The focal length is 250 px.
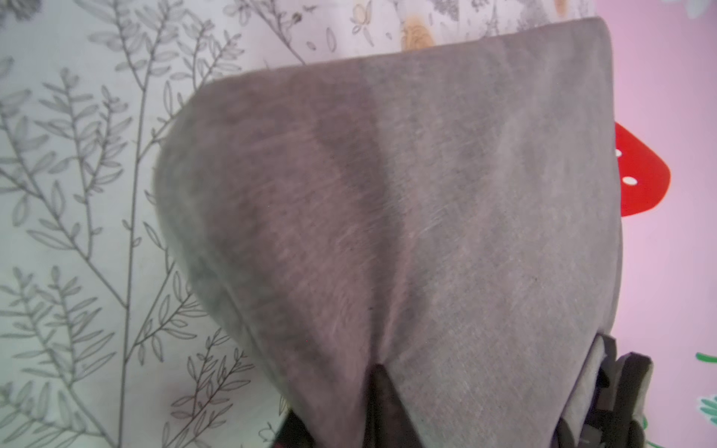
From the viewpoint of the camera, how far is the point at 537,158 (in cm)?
14.7

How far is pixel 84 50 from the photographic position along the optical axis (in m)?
0.070

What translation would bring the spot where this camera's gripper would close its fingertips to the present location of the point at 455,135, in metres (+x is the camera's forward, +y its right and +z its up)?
(0.018, 0.047, 0.091)

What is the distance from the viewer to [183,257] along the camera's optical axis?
0.267 ft

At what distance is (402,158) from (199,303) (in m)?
0.090

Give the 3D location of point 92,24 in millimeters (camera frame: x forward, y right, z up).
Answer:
(71, -73, 55)

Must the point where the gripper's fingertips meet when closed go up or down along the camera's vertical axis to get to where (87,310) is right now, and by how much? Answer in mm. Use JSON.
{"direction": "up", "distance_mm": 29}

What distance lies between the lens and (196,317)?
0.284 feet

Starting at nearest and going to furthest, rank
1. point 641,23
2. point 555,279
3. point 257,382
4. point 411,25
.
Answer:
1. point 257,382
2. point 411,25
3. point 555,279
4. point 641,23

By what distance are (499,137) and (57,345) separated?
183mm

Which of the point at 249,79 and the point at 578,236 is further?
the point at 578,236

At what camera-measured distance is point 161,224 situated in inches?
3.16

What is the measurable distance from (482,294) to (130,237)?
5.37 inches

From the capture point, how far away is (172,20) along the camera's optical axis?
81 millimetres

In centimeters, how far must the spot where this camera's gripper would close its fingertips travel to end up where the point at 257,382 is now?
3.7

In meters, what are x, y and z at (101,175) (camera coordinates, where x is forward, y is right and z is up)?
(0.072, -0.072, 0.015)

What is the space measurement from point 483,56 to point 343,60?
0.087 metres

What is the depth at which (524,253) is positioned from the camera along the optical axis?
0.446 feet

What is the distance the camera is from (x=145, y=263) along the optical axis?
0.079 m

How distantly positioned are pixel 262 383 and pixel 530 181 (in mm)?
165

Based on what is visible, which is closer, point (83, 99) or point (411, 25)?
point (83, 99)

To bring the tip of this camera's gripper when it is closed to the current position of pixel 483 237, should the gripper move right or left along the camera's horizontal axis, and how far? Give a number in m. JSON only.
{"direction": "right", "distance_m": 0.061}

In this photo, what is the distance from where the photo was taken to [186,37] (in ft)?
0.273

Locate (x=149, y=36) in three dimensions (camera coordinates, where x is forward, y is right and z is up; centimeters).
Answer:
(7.8, -6.3, 5.7)

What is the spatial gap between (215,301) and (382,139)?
0.083 metres

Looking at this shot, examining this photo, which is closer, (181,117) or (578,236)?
(181,117)

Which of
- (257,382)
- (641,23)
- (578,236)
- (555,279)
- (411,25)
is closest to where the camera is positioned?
(257,382)
